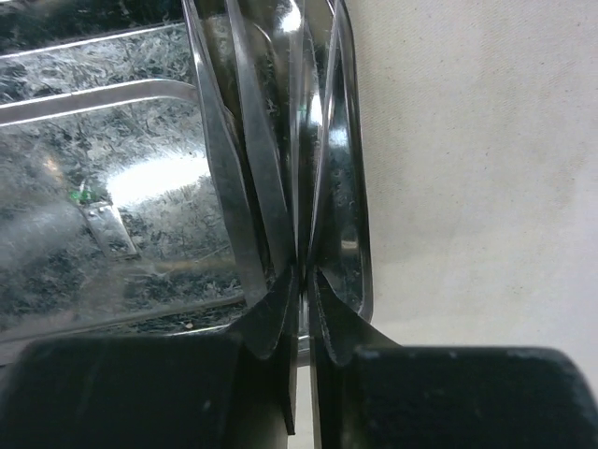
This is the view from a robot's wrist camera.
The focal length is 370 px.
**Question:** Find out if pixel (283,194) is farther than 30 centimetres from the camera
**Answer:** No

**Question:** How much distance lies between pixel (167,297) and pixel (370,233), point to point?
**Answer:** Approximately 8.8 centimetres

**Question:** Tell me if pixel (370,233) is farther away than pixel (519,58).
**Answer:** Yes

**Question:** distance pixel (519,58) and pixel (401,187)
**Answer:** Approximately 5.4 centimetres

**Question:** Pixel (182,299) and pixel (580,104): which one is nearer to the camera?
**Answer:** Pixel (580,104)

